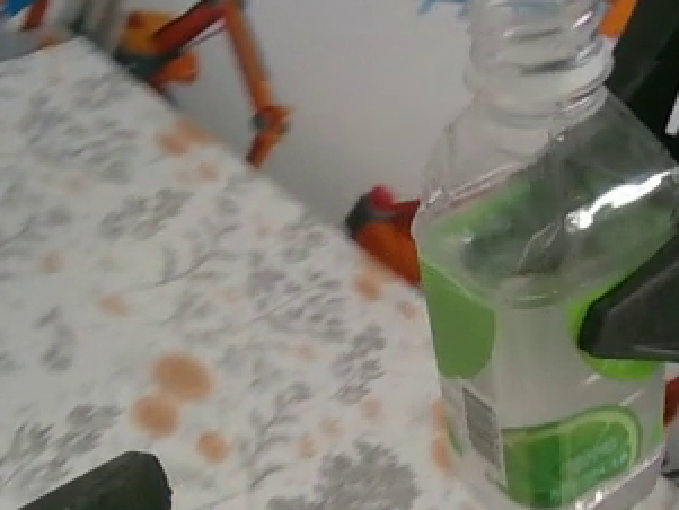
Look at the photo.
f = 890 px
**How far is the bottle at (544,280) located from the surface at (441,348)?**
4.4cm.

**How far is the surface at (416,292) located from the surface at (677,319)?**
56.5cm.

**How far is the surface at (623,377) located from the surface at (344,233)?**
65.3cm.

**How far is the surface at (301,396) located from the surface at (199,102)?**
37.4cm.

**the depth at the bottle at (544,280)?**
19.9cm.

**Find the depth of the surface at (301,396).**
61.1cm.

